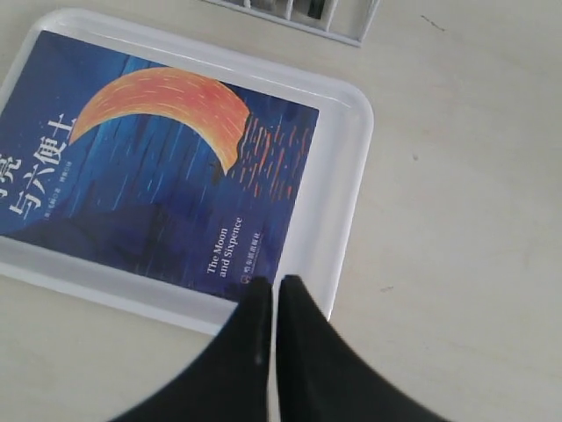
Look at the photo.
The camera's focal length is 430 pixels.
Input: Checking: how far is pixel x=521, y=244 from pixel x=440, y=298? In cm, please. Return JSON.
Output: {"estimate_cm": 7}
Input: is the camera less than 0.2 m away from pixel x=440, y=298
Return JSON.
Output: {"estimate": false}
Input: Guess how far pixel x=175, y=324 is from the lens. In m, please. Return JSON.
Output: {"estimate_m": 0.27}
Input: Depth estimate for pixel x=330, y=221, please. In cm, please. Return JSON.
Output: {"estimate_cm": 30}
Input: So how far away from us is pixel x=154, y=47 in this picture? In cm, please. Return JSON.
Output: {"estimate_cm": 33}
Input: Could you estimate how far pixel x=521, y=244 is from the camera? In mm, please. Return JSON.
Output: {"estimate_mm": 305}
